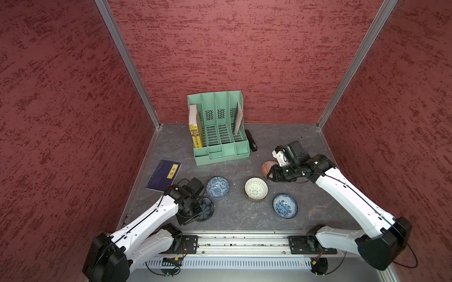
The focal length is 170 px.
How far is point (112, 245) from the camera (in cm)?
42.1
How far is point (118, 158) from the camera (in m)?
0.844
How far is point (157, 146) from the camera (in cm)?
111.8
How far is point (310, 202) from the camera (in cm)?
88.6
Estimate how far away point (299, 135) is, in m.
1.178
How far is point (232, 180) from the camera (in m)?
0.957
